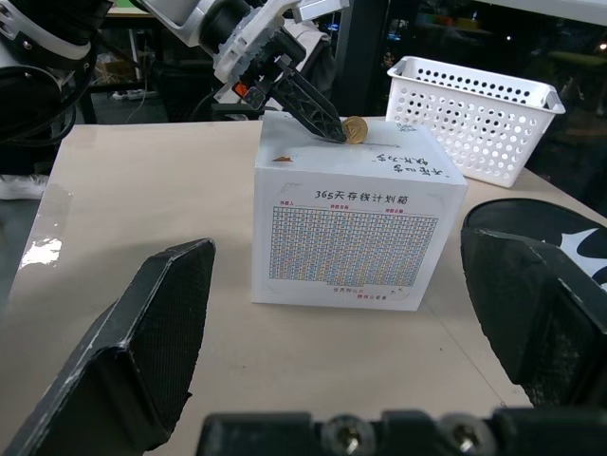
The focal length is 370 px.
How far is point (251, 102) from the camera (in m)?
0.29
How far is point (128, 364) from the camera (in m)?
0.06
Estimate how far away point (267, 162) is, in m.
0.28
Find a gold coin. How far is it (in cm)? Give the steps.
Position in the image: (355, 125)
Endpoints: (352, 117), (360, 143)
Size in the image = √((360 − 352)² + (143 − 117)²) = 27 px
Real size ≈ 2.3 cm
Distance = focal length × real size ÷ size in the image = 370 × 2.3 ÷ 27 = 31.5 cm
